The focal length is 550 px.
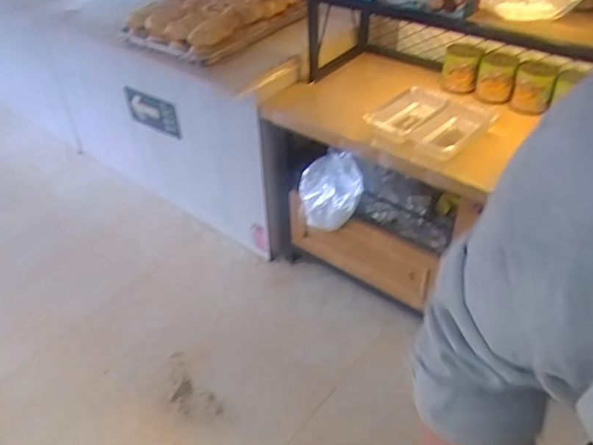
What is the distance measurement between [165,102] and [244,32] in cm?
38.4

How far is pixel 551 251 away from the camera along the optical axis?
0.255 m

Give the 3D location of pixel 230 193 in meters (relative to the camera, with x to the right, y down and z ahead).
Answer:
(-0.218, -0.096, 1.811)

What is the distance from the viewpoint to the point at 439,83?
5.072ft

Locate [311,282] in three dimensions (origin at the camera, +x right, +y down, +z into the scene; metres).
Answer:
(0.050, 0.202, 1.871)

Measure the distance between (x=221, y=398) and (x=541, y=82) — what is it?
1197 millimetres

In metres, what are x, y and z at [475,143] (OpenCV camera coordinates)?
(0.410, -0.181, 1.265)

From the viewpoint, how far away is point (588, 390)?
0.263m

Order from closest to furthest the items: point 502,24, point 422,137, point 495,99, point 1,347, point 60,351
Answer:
1. point 502,24
2. point 422,137
3. point 495,99
4. point 60,351
5. point 1,347

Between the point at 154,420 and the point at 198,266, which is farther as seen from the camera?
the point at 198,266

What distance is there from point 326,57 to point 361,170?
377mm

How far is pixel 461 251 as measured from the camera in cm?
41.5

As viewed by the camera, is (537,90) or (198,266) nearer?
(537,90)

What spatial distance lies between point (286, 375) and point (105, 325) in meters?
0.576

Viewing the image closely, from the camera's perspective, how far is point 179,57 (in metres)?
1.519

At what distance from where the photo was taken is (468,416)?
445mm

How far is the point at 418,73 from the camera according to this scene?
162.6 cm

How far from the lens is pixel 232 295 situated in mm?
1837

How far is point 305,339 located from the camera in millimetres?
1707

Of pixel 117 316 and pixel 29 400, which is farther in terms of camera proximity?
pixel 117 316

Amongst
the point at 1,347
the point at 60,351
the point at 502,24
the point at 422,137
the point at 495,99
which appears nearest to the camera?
the point at 502,24

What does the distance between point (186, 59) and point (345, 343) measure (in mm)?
955

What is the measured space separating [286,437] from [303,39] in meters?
1.179
